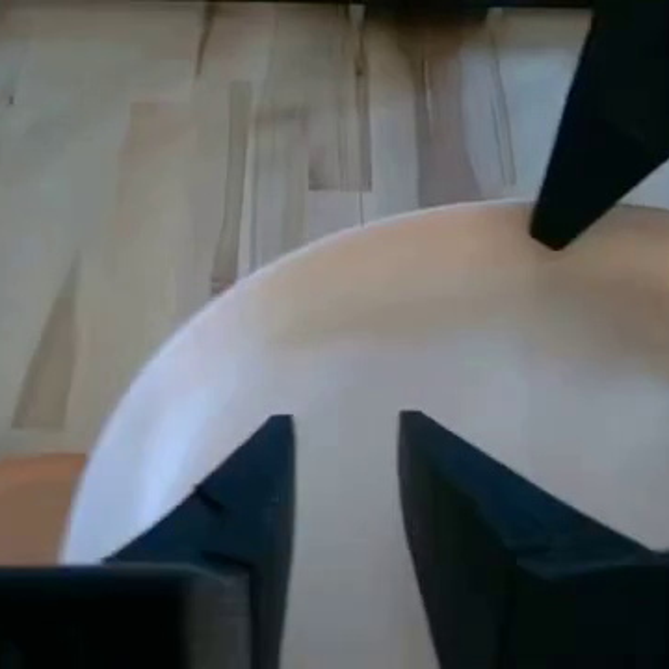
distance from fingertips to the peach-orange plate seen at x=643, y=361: 125 millimeters
